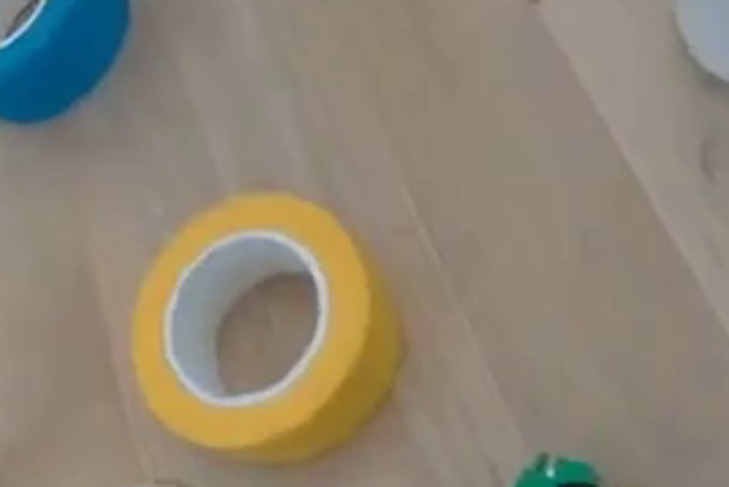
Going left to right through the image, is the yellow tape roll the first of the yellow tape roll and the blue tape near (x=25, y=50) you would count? No
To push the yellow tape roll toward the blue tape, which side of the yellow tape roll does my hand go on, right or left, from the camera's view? Right
